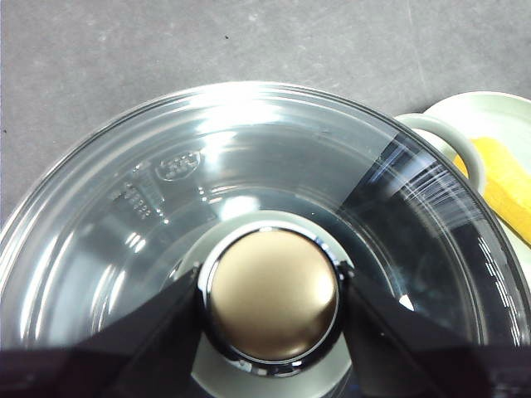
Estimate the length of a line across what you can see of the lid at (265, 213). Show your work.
Physical size ≈ 23.7 cm
Edge pixels: (11, 216), (488, 212)
Size in pixels = √((488 − 11)² + (216 − 212)²) = 477 px
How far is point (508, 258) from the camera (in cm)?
19.1
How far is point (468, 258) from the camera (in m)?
0.199
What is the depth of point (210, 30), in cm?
40.4
